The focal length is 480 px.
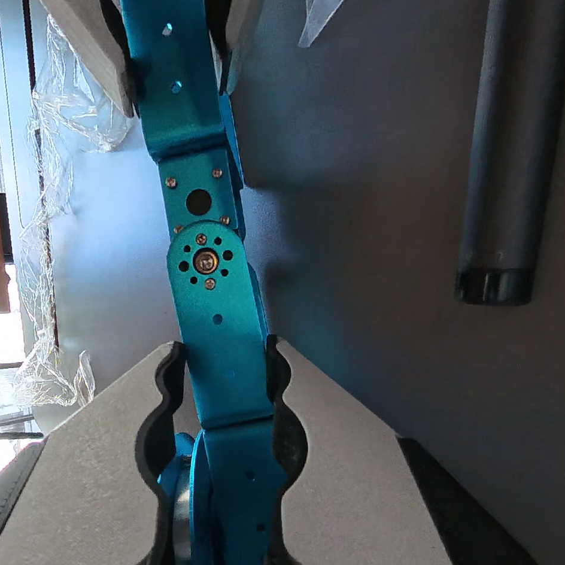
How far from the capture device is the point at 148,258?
289mm

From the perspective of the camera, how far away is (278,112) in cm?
19.4

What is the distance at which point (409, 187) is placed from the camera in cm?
15.2

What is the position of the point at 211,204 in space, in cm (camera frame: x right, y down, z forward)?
(-2.4, -2.3, 16.1)

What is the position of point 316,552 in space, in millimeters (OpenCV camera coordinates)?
(5, 40, 66)

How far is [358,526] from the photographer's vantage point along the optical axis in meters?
0.071

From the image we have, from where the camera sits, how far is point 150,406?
0.322ft

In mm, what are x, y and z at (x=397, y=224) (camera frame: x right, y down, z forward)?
(32, -14, 155)

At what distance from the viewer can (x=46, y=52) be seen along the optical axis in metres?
0.395

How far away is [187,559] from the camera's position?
0.401 feet

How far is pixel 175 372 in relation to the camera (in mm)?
118

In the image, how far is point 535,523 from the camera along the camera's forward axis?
4.82 inches
